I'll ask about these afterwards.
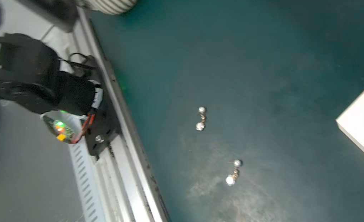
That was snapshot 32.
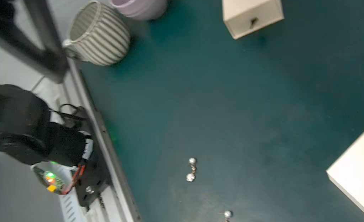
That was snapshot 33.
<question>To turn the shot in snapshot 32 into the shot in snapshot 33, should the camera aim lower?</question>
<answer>no</answer>
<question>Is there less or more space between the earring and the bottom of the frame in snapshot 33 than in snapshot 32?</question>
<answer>less</answer>
